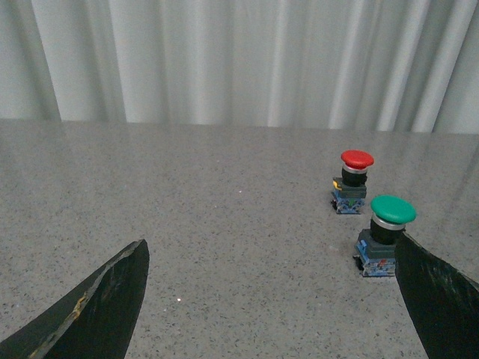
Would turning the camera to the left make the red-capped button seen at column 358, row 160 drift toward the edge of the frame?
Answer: yes
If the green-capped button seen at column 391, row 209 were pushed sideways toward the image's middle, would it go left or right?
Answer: left
